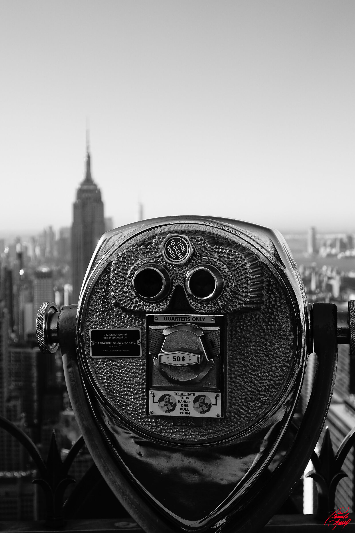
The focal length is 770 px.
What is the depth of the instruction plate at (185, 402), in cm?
96.5
